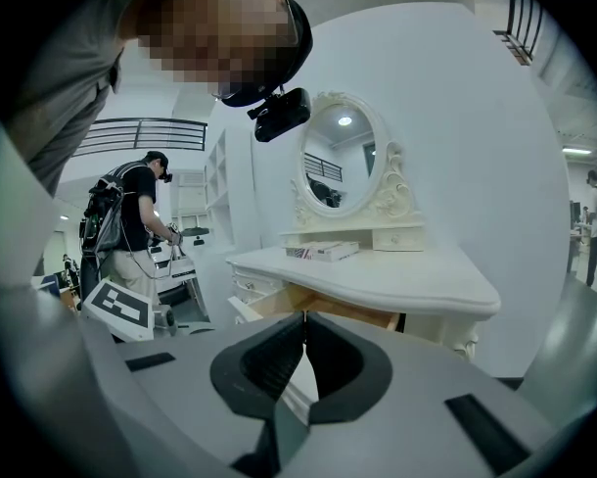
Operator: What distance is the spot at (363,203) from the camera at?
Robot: 59.6 centimeters
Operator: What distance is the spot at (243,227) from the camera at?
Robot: 123.1 centimeters
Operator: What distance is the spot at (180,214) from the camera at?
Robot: 325.5 centimeters
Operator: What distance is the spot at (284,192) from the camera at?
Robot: 102.4 centimeters
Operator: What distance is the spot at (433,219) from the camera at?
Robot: 43.0 centimeters
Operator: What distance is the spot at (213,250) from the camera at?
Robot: 129.9 centimeters
